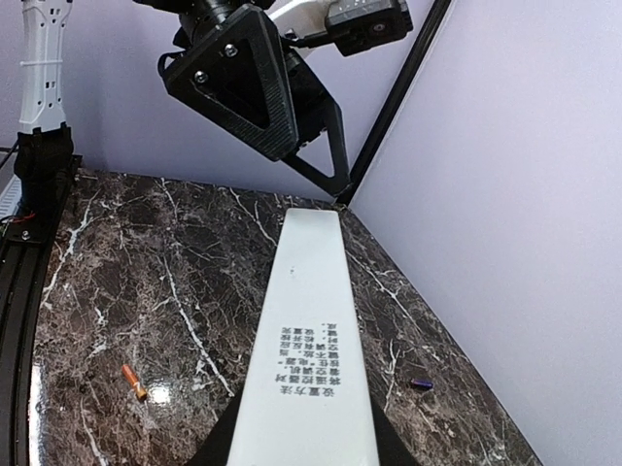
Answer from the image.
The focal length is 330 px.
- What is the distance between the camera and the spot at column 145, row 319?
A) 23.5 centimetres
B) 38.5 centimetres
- B
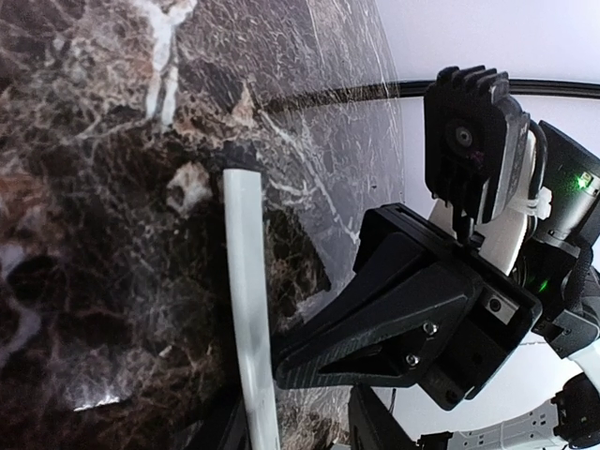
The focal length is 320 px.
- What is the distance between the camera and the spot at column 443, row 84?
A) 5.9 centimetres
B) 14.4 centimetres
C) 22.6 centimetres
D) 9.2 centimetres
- D
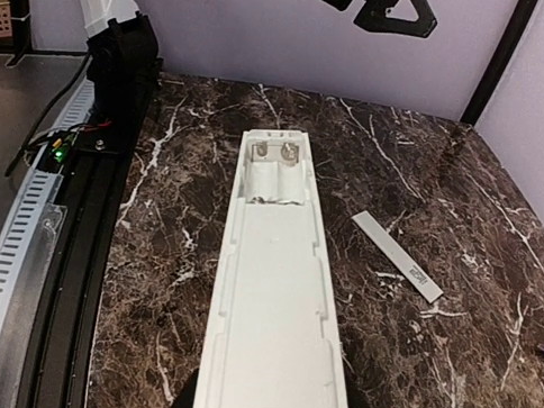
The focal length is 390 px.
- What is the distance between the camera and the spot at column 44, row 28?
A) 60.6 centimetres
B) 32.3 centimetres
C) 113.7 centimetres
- A
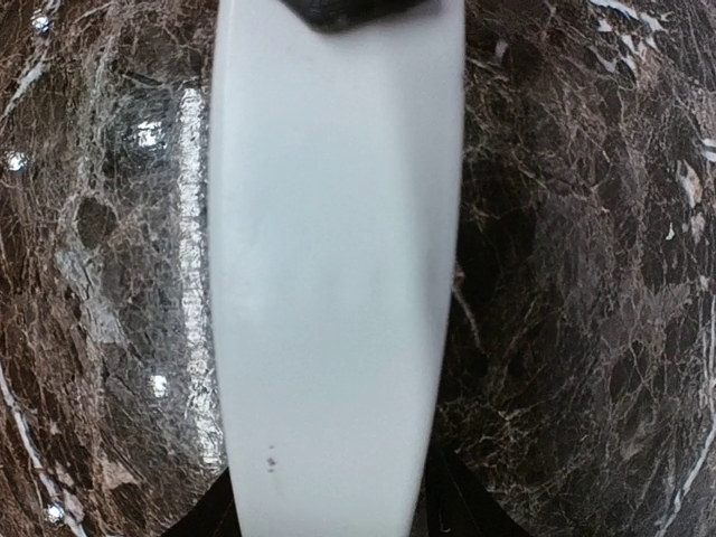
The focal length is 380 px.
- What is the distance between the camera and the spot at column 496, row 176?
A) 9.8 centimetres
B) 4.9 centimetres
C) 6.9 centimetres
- A
